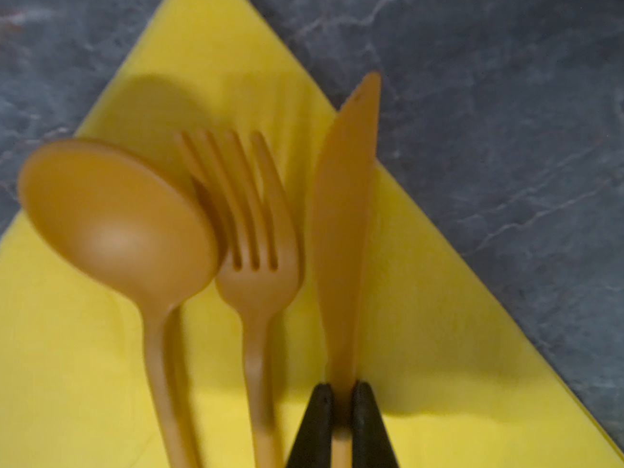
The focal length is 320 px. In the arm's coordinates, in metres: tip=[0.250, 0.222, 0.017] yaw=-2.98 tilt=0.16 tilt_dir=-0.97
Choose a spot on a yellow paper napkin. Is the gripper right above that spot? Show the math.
Yellow paper napkin: pixel (24, 364)
Where the gripper would land: (336, 388)
Gap right in the image ≈ -0.098 m
Gap up in the image ≈ 0.005 m
Image right, in the arm's axes = (cos(yaw), sin(yaw)) = (cos(-2.98), sin(-2.98)) = (-0.987, -0.161)
Image up, in the arm's axes = (-sin(yaw), cos(yaw)) = (0.161, -0.987)
Move = gap right × image right + gap up × image up = -0.098 × (-0.987, -0.161) + 0.005 × (0.161, -0.987) = (0.098, 0.011) m
New position = tip + move = (0.250, 0.222) + (0.098, 0.011) = (0.348, 0.233) m
Distance to move = √(0.098² + 0.011²) = 0.099 m
Lined up (within 0.02 m)? 0.099 ≥ 0.02, so no
